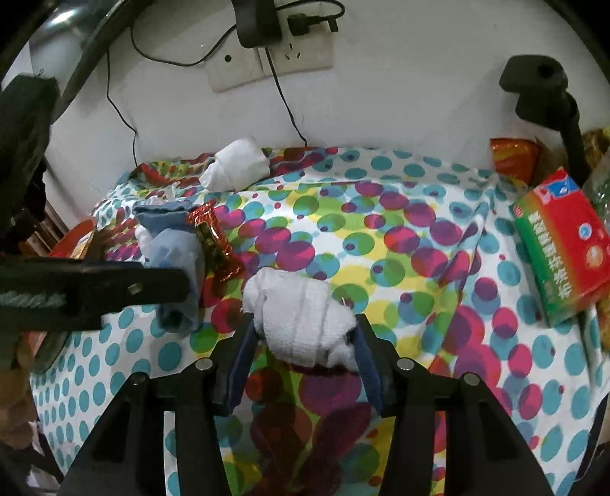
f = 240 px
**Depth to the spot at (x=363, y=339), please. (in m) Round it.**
0.09 metres

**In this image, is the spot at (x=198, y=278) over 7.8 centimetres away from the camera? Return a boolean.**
true

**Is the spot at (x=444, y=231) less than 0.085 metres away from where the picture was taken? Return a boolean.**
false

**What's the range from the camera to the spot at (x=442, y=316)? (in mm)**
107 millimetres

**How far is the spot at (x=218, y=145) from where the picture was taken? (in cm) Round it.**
33 centimetres

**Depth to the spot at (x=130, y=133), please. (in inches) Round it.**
14 inches

